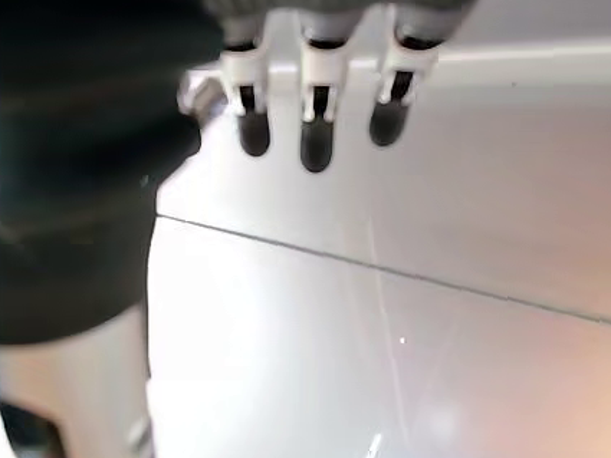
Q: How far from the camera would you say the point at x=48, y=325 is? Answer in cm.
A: 6.7 cm.
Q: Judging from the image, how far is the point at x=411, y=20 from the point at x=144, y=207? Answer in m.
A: 0.100 m.
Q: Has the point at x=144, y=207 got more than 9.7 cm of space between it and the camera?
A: No.
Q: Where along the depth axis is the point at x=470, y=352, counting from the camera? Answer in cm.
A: 49.8 cm.
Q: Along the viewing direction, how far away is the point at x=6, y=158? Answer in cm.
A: 5.4 cm.
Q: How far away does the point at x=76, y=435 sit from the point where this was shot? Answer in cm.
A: 8.0 cm.
